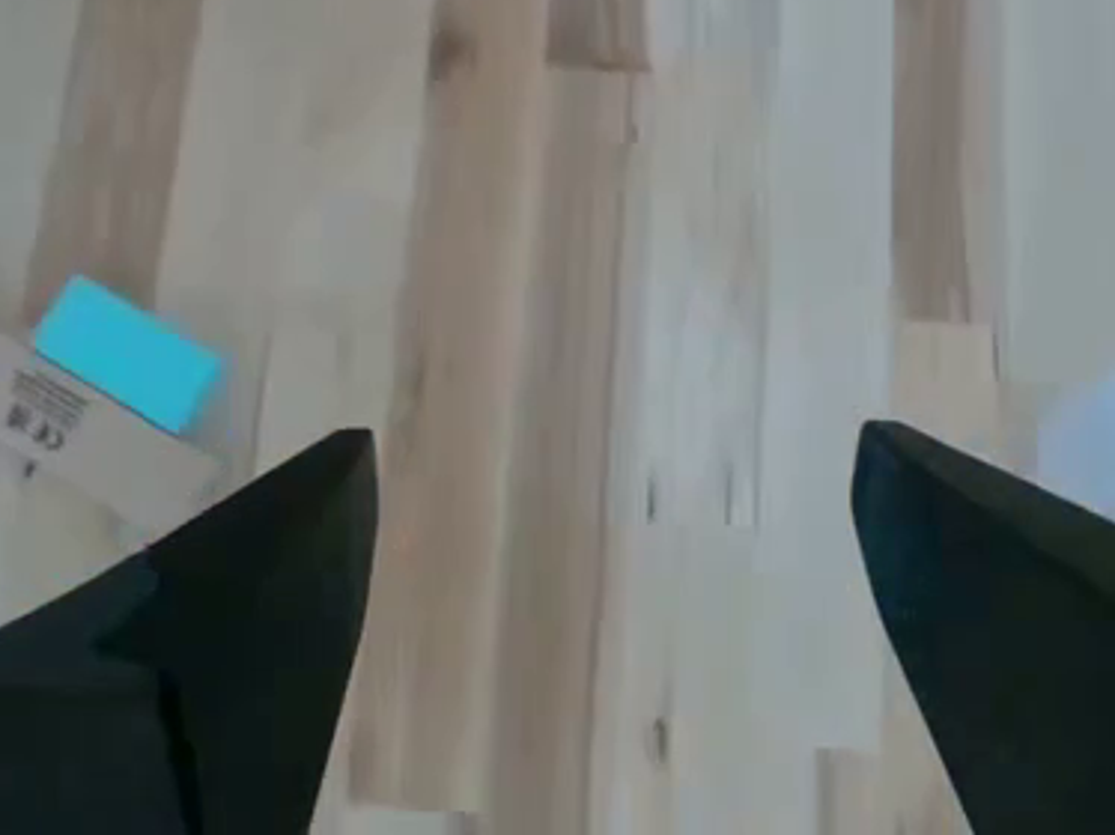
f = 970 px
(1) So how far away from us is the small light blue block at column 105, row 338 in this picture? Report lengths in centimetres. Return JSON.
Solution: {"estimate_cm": 33.0}
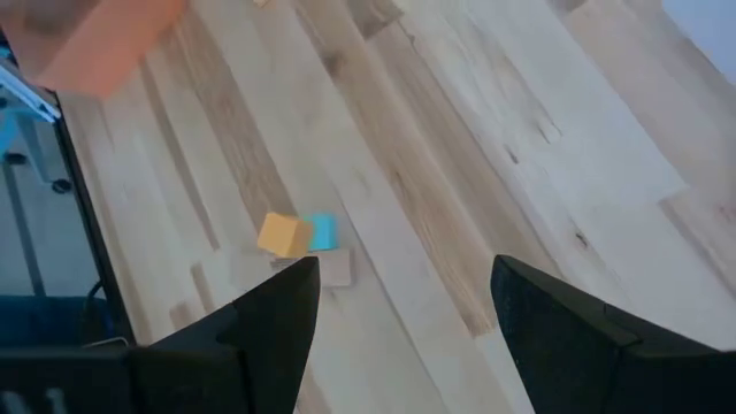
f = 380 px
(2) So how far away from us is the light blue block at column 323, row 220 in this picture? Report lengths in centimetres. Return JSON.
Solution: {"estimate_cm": 31.9}
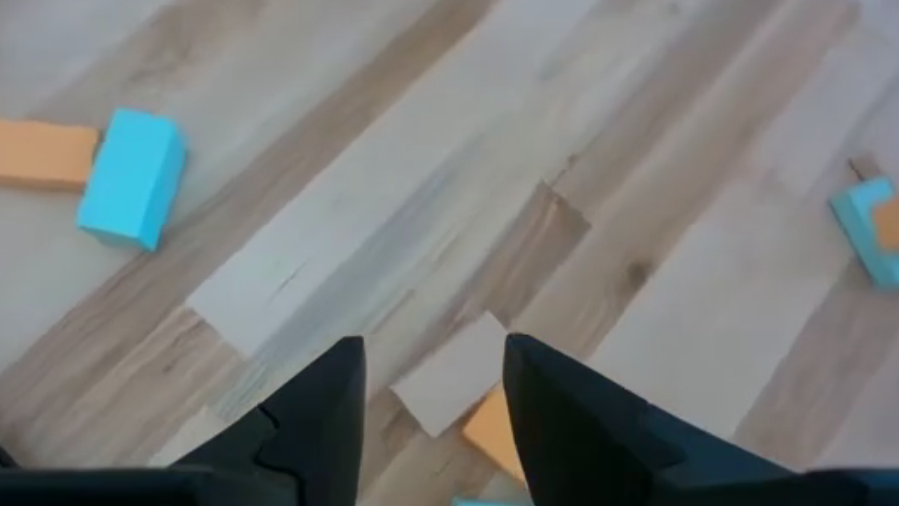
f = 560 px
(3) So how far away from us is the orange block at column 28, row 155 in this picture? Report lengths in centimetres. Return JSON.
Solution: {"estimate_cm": 27.1}
